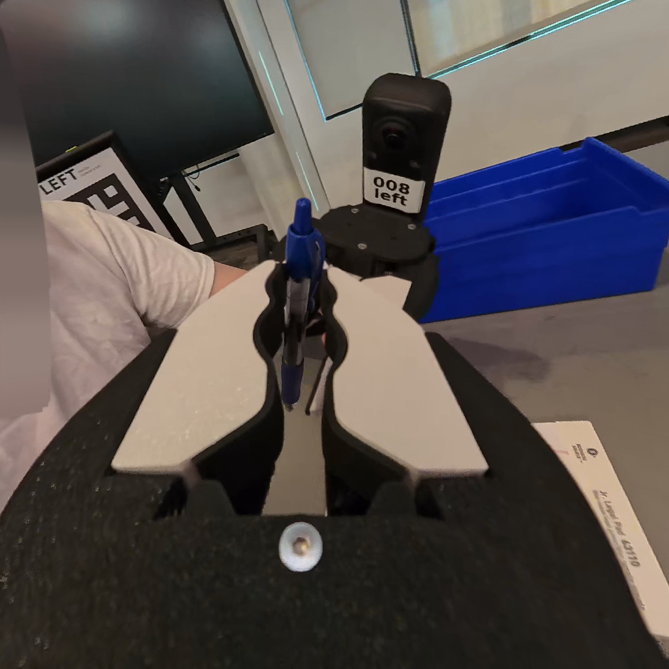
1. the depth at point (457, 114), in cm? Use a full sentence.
The depth of point (457, 114) is 242.6 centimetres.
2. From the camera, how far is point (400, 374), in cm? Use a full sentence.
From the viewpoint of this photo, point (400, 374) is 8.4 centimetres away.
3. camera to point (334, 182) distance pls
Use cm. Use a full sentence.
From the viewpoint of this photo, point (334, 182) is 284.9 centimetres away.
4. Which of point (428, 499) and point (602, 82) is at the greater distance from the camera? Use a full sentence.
Of point (428, 499) and point (602, 82), the one farther from the camera is point (602, 82).
